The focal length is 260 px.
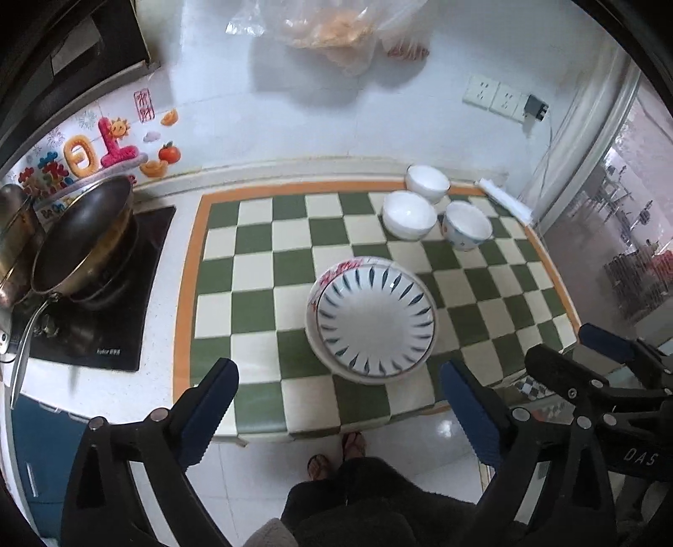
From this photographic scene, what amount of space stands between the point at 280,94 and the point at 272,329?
0.468m

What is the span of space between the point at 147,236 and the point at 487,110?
2.950 ft

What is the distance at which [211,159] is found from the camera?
0.524 meters

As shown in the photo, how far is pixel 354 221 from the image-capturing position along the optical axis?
1.756ft

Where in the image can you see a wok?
(84, 240)

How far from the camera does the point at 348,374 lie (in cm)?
33.3

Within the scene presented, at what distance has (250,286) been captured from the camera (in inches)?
17.06

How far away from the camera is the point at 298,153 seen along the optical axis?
569mm

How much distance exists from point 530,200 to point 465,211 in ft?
1.207

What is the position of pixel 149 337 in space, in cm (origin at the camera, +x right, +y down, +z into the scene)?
(-33.1, 9.3, 36.1)

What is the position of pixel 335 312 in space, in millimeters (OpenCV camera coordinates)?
(-3, 43, 395)

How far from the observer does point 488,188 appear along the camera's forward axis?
639 mm

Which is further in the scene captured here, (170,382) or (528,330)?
(528,330)

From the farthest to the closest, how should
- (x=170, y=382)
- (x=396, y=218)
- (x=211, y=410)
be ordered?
(x=396, y=218) → (x=170, y=382) → (x=211, y=410)

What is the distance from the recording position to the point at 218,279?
1.430 ft

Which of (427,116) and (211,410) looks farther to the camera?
(427,116)

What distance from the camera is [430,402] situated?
35.5cm

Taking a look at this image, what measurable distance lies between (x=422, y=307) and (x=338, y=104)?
45.5 cm
